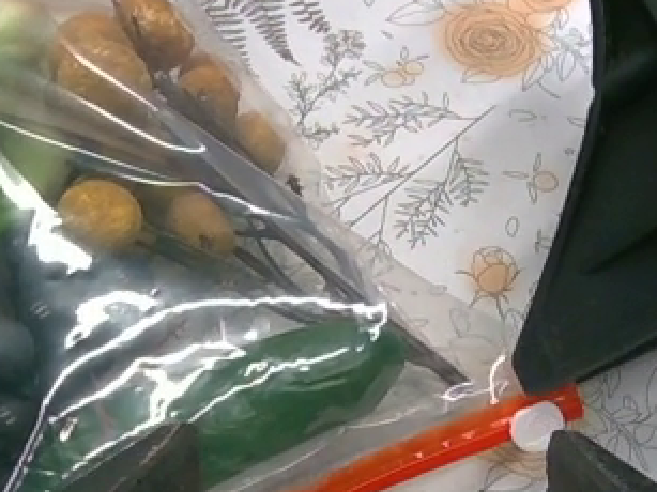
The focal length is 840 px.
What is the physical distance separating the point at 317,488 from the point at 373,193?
11.9 centimetres

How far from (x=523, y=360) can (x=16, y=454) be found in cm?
13.2

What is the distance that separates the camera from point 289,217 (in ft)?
0.78

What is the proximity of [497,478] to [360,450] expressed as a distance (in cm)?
4.5

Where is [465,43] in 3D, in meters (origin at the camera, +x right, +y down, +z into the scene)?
(0.058, -0.084, 0.363)

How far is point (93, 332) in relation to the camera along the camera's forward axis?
207mm

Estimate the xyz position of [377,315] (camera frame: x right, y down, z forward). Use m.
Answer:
(0.013, 0.019, 0.227)

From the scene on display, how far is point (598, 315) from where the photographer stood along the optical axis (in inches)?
8.62

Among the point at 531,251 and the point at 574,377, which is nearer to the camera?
the point at 574,377

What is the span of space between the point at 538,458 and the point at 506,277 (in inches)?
2.69

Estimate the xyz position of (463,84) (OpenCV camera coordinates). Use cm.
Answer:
(5.5, -6.5, 35.0)

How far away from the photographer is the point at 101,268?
215mm

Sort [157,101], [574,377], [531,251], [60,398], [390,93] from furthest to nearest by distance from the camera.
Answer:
[390,93], [531,251], [157,101], [574,377], [60,398]

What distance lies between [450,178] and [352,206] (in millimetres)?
40

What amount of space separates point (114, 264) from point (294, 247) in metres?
0.05

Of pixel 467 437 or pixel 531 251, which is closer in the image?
pixel 467 437

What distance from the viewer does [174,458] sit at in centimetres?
13.4

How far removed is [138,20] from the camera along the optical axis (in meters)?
0.26

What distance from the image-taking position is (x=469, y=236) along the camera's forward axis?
12.09 inches

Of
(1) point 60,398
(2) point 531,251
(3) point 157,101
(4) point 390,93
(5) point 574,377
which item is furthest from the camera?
(4) point 390,93

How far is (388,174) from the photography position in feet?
1.06

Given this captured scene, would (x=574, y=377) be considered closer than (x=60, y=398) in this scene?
No

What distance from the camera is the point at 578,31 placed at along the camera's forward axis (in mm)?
366
